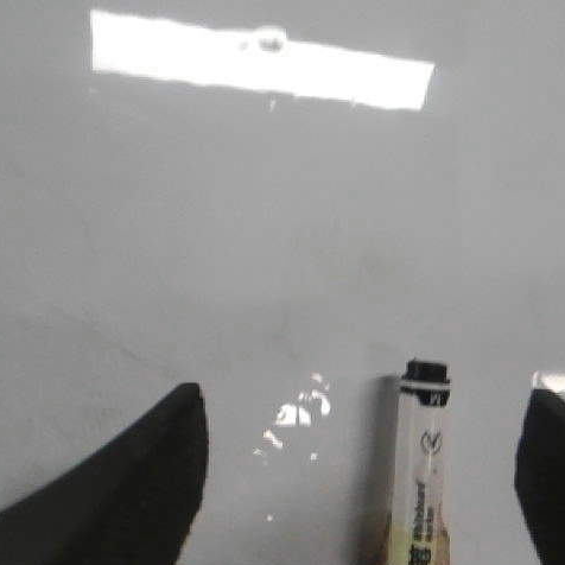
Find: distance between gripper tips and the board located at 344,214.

91 mm

